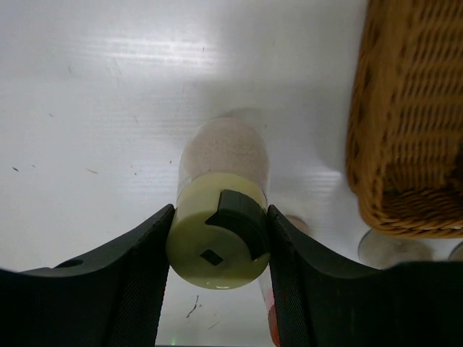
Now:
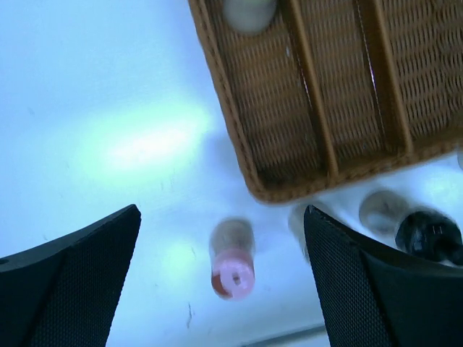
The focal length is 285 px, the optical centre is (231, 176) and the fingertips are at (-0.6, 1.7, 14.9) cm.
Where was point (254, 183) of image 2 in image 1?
[373, 199]
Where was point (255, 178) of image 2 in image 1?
[378, 194]
